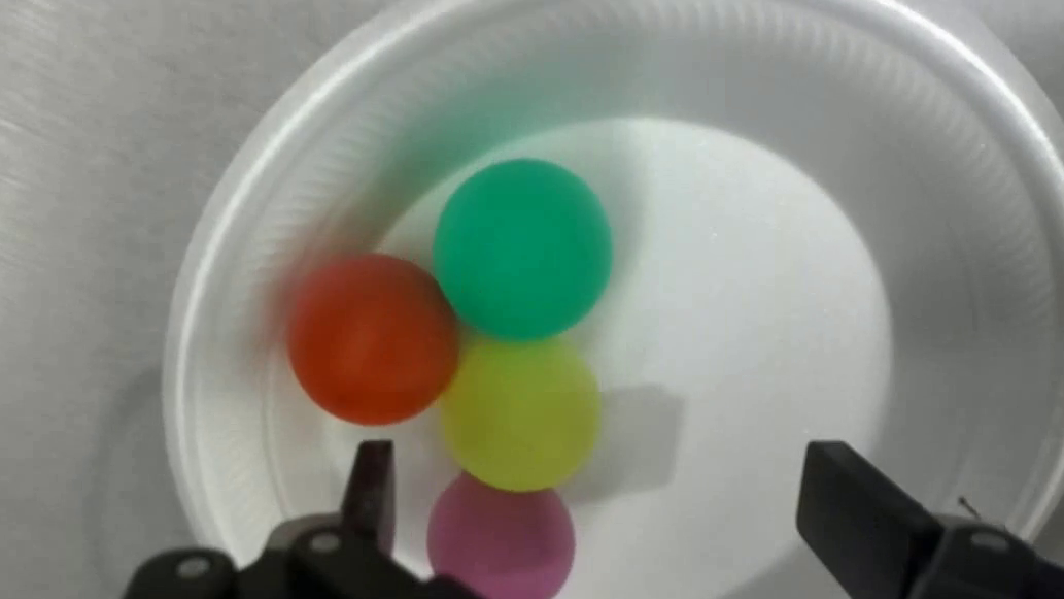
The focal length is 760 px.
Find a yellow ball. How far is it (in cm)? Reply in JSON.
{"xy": [521, 413], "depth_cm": 17.1}
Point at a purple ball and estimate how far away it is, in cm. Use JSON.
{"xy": [501, 541], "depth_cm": 18.7}
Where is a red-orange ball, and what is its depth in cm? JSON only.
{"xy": [373, 338], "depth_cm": 15.9}
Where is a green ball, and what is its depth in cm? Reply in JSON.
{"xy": [523, 250], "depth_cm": 15.4}
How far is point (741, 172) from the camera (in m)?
0.178
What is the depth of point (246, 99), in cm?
17.2
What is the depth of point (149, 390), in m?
0.202
